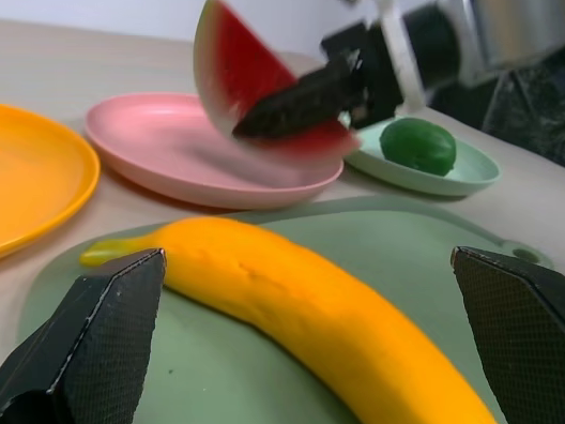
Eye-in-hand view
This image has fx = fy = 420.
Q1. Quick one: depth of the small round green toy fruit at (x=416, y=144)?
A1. 15.3 in

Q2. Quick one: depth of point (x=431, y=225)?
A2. 13.1 in

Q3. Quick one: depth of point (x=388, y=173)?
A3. 14.6 in

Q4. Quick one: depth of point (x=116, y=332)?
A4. 2.8 in

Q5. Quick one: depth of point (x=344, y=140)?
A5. 10.8 in

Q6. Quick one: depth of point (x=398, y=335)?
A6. 5.8 in

